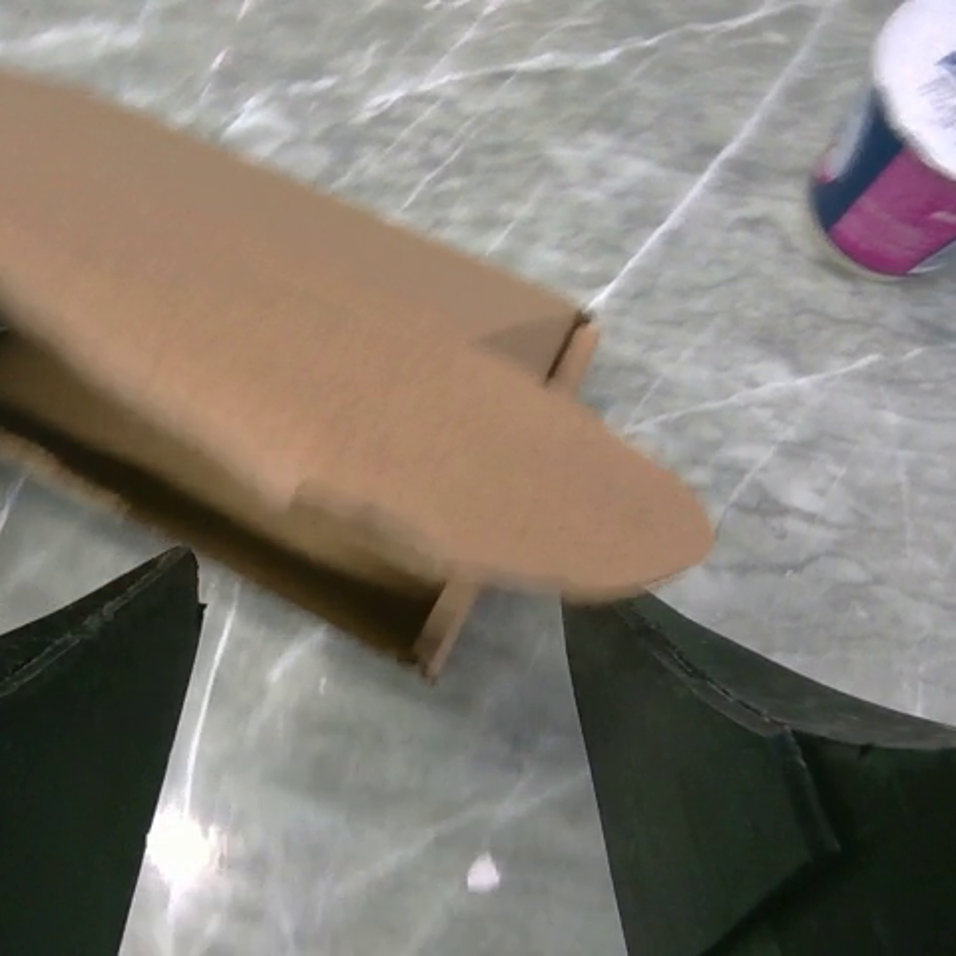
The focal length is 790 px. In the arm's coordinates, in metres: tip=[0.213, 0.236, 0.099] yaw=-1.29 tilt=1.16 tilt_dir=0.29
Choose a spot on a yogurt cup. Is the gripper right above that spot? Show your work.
Yogurt cup: pixel (919, 178)
Spot straight below the gripper: (395, 617)
Gap right in the picture ≈ 0.147 m
Gap up in the picture ≈ 0.116 m
Picture right, in the arm's axes = (cos(yaw), sin(yaw)) = (cos(-1.29), sin(-1.29)) = (0.277, -0.961)
Picture up, in the arm's axes = (-sin(yaw), cos(yaw)) = (0.961, 0.277)
Move = gap right × picture right + gap up × picture up = 0.147 × (0.277, -0.961) + 0.116 × (0.961, 0.277) = (0.152, -0.109) m
New position = tip + move = (0.213, 0.236) + (0.152, -0.109) = (0.365, 0.127) m
Distance to move = √(0.152² + (-0.109)²) = 0.187 m
Lined up (within 0.02 m)? 0.187 ≥ 0.02, so no
